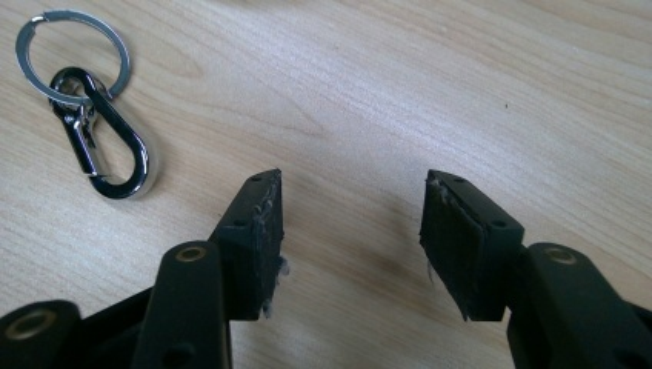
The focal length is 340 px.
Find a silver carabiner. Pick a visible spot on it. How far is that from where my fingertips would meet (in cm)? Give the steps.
Where the fingertips would meet: pixel (351, 203), depth ≈ 11.2 cm
Silver carabiner: pixel (77, 117), depth ≈ 10.6 cm
Ahead = object depth - fingertip depth = 10.6 - 11.2 = -0.6 cm
Right of the fingertips ≈ -8.8 cm
Down from the fingertips ≈ -2.8 cm
Straight-line distance = √(ahead² + right² + down²) = √((-0.6)² + (-8.8)² + (-2.8)²) = 9.3 cm
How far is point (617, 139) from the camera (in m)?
0.123
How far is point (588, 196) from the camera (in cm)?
12.0
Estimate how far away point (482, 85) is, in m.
0.123
